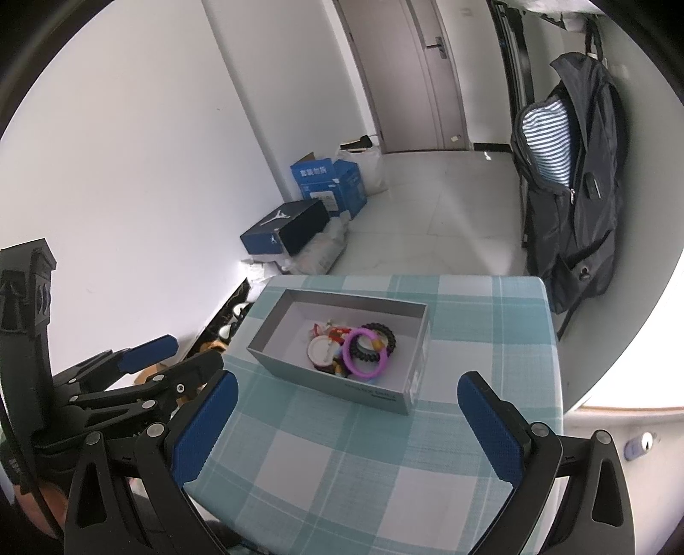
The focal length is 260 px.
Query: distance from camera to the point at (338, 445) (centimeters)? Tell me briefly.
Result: From where the picture was taken, the point at (338, 445) is about 23.8 cm away.
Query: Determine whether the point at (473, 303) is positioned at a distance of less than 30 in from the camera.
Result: yep
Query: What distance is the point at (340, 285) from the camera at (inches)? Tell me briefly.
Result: From the lens, the point at (340, 285) is about 15.8 in away.
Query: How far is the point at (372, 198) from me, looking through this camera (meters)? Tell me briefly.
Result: The distance from the camera to the point at (372, 198) is 1.576 m.
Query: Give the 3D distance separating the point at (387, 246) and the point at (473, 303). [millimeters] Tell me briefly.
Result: Taking depth into account, the point at (387, 246) and the point at (473, 303) are 904 mm apart.
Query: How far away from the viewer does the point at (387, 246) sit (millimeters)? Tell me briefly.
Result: Measured from the camera, the point at (387, 246) is 1180 mm away.
